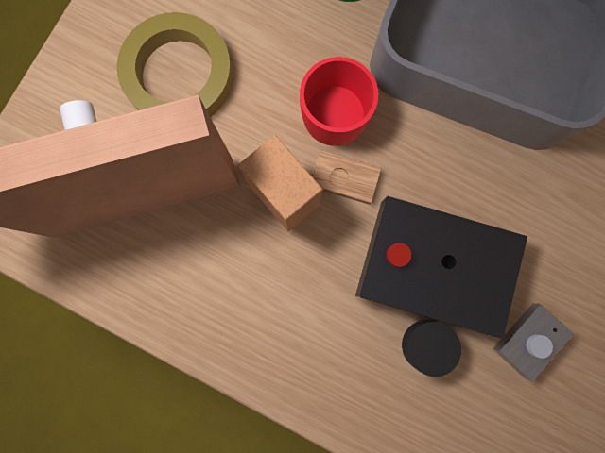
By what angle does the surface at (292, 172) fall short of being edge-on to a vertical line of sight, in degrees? 90
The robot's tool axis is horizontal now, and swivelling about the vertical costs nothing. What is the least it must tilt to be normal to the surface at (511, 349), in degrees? 90
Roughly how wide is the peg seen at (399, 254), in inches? 0.8
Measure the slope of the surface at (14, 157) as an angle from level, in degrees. 0
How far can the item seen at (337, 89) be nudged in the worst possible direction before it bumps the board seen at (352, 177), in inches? 0.3
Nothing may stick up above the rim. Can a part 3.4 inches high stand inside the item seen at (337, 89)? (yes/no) no
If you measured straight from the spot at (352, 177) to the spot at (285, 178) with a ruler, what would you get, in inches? 4.1
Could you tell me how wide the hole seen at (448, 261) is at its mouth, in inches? 0.5
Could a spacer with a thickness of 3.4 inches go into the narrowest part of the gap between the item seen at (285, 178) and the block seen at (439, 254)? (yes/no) no
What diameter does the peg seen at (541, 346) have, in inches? 0.8
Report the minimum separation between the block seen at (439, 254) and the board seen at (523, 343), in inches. 0.5
